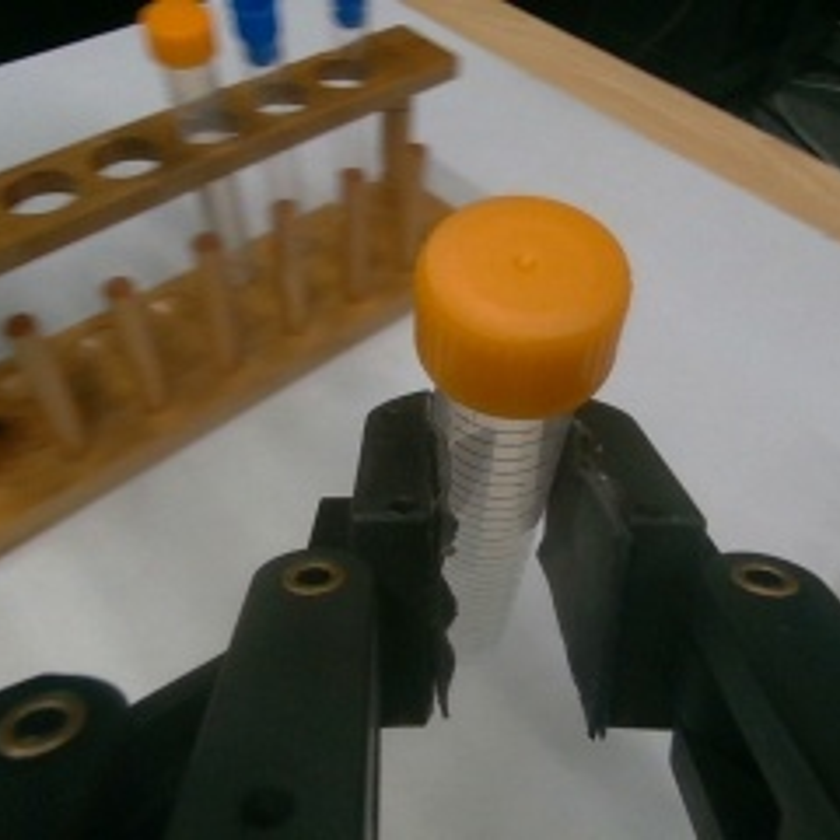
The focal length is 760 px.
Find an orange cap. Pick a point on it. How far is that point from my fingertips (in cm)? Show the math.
Where the fingertips would meet: pixel (479, 463), depth ≈ 11.2 cm
Orange cap: pixel (519, 271), depth ≈ 5.7 cm
Ahead = object depth - fingertip depth = 5.7 - 11.2 = -5.5 cm
Right of the fingertips ≈ -0.1 cm
Down from the fingertips ≈ -1.8 cm
Total distance = √(ahead² + right² + down²) = √((-5.5)² + (-0.1)² + (-1.8)²) = 5.8 cm
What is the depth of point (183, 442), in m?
0.275
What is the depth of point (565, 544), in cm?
9.0
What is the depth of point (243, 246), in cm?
30.3
